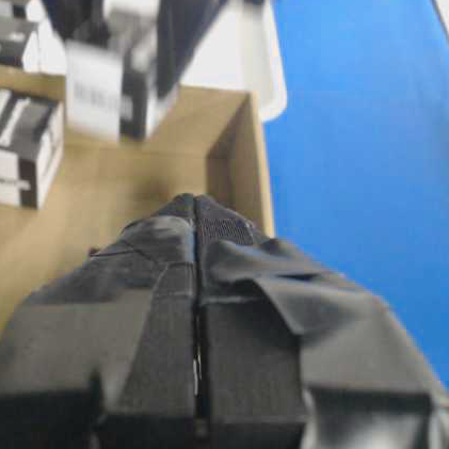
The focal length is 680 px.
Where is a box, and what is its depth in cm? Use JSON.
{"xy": [16, 142], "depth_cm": 44.0}
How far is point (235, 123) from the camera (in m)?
0.513
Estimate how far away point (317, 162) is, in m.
0.547
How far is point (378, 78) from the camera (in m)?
0.628
